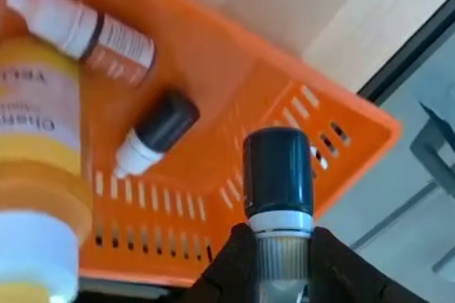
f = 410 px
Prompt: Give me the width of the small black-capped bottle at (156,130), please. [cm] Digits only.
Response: 1.7

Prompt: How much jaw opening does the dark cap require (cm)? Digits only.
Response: 1.8

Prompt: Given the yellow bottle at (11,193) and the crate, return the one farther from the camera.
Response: crate

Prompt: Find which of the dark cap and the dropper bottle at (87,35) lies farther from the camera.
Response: dropper bottle

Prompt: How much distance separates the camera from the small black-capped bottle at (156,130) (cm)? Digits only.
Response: 16.8

